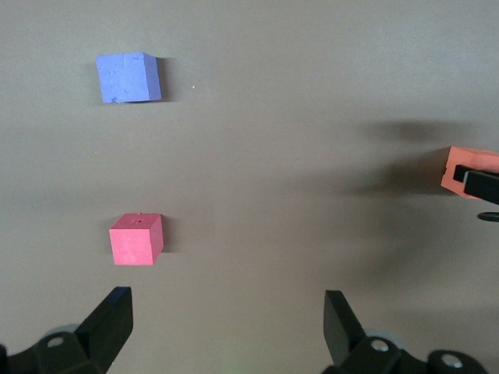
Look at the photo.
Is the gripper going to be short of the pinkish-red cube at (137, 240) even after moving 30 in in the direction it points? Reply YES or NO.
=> NO.
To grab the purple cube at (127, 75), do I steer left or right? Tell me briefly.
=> From what I can see, left.
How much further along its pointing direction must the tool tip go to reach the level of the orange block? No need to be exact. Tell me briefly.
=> It's 11 in.
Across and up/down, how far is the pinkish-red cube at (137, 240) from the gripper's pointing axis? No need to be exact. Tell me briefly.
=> Go 6 in left and 2 in down.
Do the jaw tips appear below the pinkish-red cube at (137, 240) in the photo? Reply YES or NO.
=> YES.
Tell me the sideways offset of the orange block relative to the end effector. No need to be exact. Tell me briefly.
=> 13 in right or so.
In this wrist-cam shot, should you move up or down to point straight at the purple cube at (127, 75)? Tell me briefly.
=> Needs to go up.
